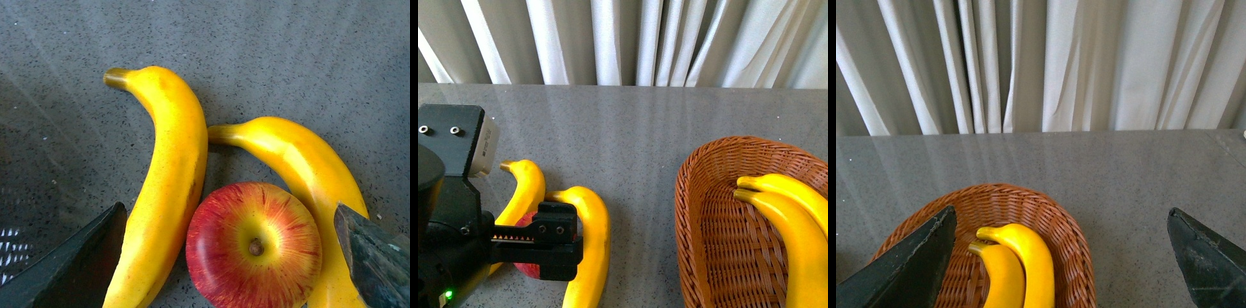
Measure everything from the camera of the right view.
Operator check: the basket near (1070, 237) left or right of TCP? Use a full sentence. To line up with the basket near (1070, 237), the gripper must shift right.
